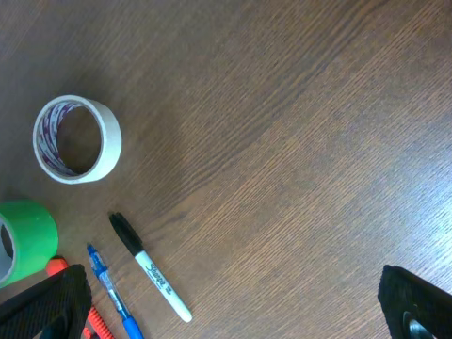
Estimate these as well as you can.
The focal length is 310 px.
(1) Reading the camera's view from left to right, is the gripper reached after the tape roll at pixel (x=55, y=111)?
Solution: Yes
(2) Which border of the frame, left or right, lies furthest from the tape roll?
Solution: Right
